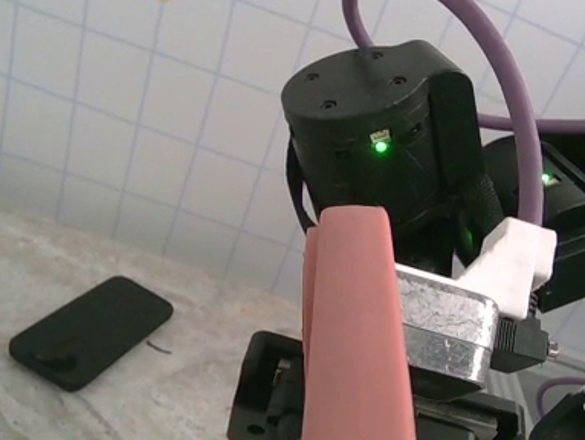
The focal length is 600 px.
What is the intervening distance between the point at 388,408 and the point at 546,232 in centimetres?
12.9

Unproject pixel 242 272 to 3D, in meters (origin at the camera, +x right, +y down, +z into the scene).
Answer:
(-0.063, 0.069, 0.778)

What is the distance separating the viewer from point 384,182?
0.224 metres

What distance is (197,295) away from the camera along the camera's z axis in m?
0.652

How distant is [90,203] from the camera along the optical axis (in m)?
0.754

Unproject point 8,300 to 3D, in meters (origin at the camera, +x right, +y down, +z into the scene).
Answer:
(-0.257, 0.073, 0.560)

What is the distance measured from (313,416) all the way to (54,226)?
66.9cm

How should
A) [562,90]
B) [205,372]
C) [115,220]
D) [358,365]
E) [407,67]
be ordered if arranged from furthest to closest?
[115,220] > [562,90] > [205,372] > [407,67] > [358,365]

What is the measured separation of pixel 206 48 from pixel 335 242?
607mm

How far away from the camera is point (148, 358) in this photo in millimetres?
551

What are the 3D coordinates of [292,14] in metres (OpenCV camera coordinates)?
(0.001, -0.210, 0.633)

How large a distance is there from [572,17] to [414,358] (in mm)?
586

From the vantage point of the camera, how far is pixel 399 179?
0.225m

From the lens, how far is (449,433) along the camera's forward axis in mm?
188

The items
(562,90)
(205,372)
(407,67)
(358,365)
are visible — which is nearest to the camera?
(358,365)

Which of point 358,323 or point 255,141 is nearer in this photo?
point 358,323

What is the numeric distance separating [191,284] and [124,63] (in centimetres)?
24.9

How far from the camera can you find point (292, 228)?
743 mm

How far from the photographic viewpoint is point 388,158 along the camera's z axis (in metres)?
0.220

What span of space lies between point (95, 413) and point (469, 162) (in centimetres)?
37.8

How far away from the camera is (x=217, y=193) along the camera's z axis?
731 mm

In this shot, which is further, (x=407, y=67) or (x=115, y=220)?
(x=115, y=220)

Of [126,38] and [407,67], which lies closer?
[407,67]
